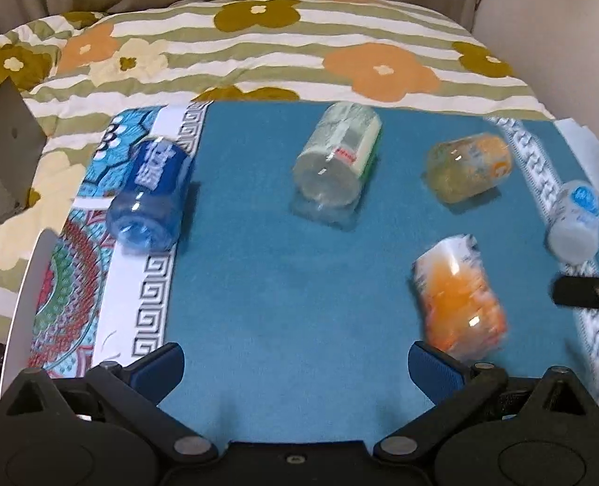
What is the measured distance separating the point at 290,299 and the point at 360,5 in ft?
3.72

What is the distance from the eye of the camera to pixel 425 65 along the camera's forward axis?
81.4cm

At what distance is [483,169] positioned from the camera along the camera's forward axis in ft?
0.96

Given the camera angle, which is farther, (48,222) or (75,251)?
(48,222)

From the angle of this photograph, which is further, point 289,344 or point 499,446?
point 289,344

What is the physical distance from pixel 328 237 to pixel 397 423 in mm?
165

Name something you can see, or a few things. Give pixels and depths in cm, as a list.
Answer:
- flower-striped quilt (257, 48): 81.5 cm
- blue label (584, 198): 27.6 cm
- yellow-orange cup (468, 168): 28.7 cm
- orange-labelled cup (460, 298): 21.8 cm
- green-and-white cup (338, 155): 27.4 cm
- teal mat (280, 277): 28.4 cm

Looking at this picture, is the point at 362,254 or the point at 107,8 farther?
the point at 107,8

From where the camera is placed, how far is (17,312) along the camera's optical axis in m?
0.21

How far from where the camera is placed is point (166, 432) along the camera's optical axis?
0.200ft

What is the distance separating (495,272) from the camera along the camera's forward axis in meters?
0.29

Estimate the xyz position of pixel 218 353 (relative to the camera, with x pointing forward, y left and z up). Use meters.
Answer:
(0.249, 0.061, -0.083)

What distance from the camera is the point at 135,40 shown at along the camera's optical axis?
2.863 ft

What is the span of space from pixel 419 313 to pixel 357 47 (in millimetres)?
816

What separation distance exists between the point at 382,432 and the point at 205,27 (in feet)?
3.57

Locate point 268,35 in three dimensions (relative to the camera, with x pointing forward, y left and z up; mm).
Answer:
(851, 85, 582)

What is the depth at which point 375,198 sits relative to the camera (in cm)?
33.0

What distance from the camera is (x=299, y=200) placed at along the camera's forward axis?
0.32 metres
